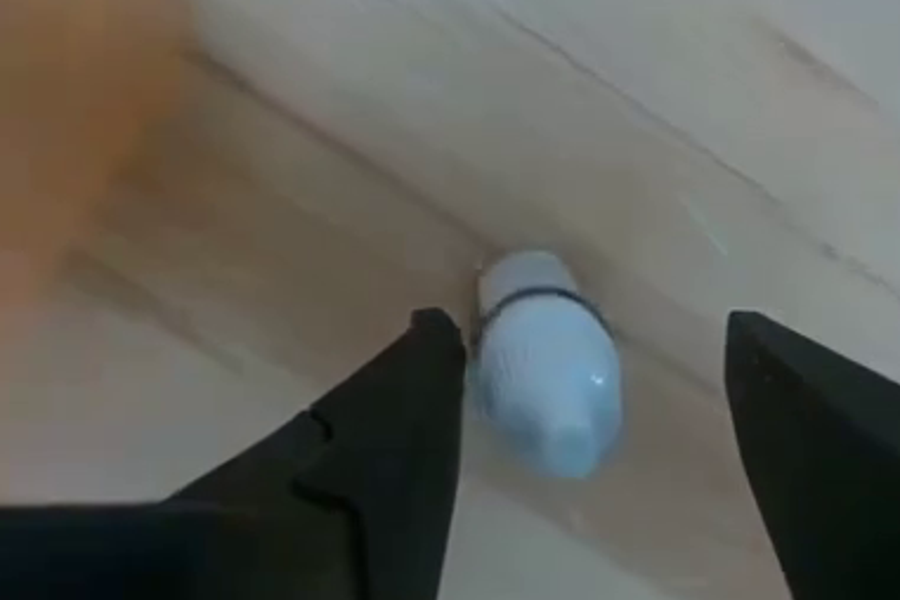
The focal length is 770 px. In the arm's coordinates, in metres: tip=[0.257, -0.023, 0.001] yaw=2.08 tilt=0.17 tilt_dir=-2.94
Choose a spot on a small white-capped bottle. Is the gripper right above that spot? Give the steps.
Small white-capped bottle: at (546, 360)
Going straight down, the gripper lands at: (597, 339)
Error right in the image ≈ -0.008 m
Error up in the image ≈ 0.004 m
Image right, in the arm's axes = (cos(yaw), sin(yaw)) = (cos(2.08), sin(2.08)) = (-0.487, 0.873)
Image up, in the arm's axes = (-sin(yaw), cos(yaw)) = (-0.873, -0.487)
Move = error right × image right + error up × image up = -0.008 × (-0.487, 0.873) + 0.004 × (-0.873, -0.487) = (0.000, -0.009) m
Goal = tip + move = (0.257, -0.023) + (0.000, -0.009) = (0.257, -0.032) m
Distance to move = √(0.000² + (-0.009)²) = 0.009 m
Lined up (within 0.02 m)? 0.009 < 0.02, so yes
